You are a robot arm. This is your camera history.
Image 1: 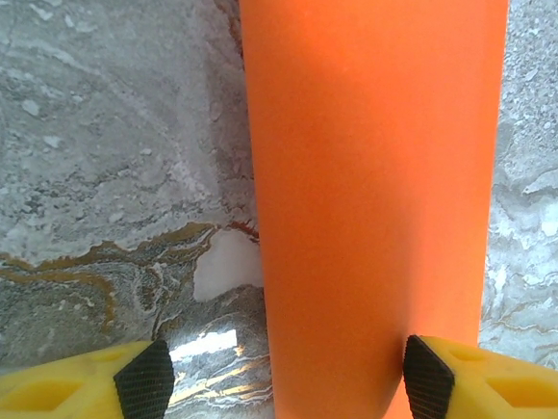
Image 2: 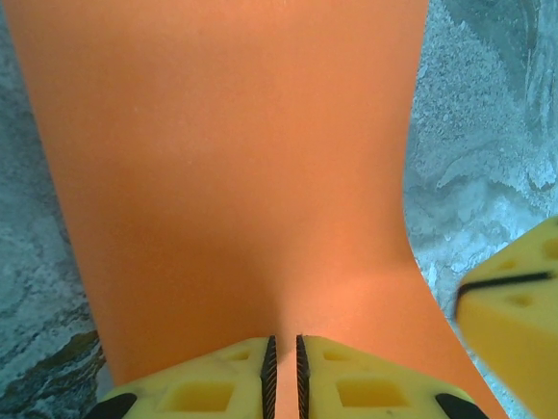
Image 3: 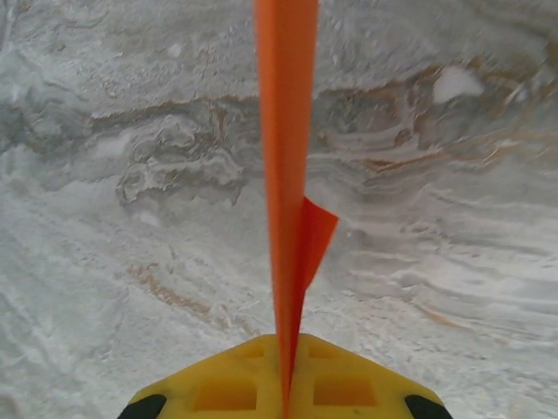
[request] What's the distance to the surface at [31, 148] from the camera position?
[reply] The surface at [31, 148] sits about 12.5 inches away.
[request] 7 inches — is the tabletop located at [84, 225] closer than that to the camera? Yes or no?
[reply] No.
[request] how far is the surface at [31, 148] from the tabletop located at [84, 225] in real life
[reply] I get 3.7 inches.
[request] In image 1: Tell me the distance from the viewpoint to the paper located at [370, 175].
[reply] Estimated at 3.4 inches.
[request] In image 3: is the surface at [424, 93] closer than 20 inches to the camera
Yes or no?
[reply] Yes.
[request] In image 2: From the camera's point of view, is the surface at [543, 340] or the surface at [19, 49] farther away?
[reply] The surface at [543, 340] is the farther one.
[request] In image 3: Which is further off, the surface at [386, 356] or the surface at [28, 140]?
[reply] Farther: the surface at [28, 140]
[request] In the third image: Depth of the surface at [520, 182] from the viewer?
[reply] 6.6 inches from the camera.
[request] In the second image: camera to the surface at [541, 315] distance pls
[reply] That's 3.2 inches.
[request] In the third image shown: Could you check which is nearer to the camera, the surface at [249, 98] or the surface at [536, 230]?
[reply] The surface at [536, 230].
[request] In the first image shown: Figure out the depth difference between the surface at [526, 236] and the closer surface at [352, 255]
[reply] Just about 2.0 inches.
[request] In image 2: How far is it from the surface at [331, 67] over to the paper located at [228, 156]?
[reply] Best guess: 1.4 inches.
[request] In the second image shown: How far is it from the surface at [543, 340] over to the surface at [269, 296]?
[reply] The distance is about 2.4 inches.
